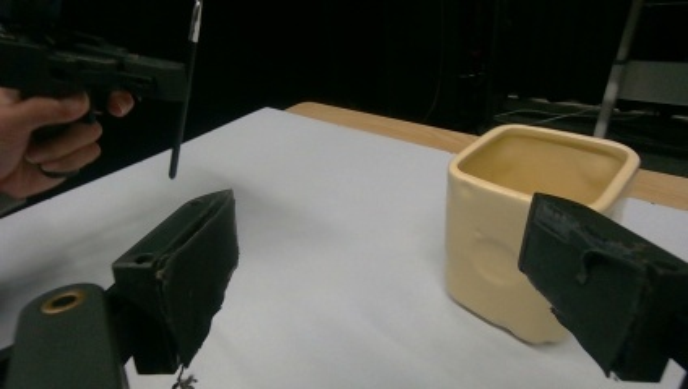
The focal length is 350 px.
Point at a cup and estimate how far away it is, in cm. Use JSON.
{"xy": [524, 159], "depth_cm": 24.4}
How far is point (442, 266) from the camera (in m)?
0.289
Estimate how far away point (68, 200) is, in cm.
47.8
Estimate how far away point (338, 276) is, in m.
0.297
